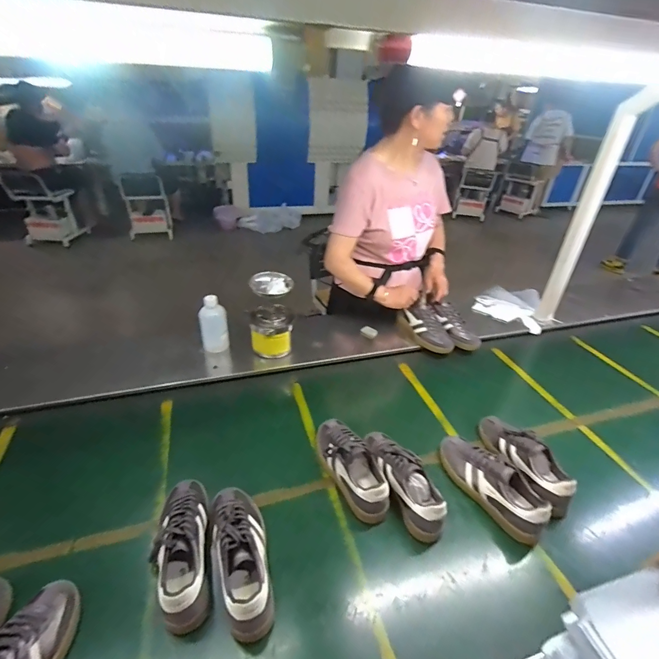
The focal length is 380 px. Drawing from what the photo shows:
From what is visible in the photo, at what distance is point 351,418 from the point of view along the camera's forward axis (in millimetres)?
1428

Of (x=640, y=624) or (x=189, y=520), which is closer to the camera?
(x=640, y=624)

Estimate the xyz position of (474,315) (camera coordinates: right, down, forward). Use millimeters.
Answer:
(558, -53, 1455)

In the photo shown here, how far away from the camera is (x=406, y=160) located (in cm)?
112.9

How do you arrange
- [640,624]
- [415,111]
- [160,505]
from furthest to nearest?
[415,111] → [160,505] → [640,624]

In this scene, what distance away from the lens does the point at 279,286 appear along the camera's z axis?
106.1 cm

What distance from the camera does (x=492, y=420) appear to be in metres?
0.937

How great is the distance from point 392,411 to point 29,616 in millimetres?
1109

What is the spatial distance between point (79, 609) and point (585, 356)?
1519 millimetres

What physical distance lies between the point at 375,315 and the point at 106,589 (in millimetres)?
1059

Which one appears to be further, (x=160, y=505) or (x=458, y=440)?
(x=458, y=440)

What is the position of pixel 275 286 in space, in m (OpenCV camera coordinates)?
(-0.152, -0.122, 1.068)

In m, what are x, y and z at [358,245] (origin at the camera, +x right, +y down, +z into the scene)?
(0.092, -0.264, 1.179)

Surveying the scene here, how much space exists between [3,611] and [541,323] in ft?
5.156

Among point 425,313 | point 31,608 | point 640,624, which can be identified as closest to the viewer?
point 640,624

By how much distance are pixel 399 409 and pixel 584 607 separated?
0.952 meters

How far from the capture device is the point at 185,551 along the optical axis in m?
0.625

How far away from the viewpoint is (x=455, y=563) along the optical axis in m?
0.798

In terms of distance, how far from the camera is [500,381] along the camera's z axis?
1486 mm

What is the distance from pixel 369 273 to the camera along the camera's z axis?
49.93 inches

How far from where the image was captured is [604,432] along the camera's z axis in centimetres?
110.0

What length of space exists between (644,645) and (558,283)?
1085 mm

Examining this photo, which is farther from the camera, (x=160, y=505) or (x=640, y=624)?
(x=160, y=505)
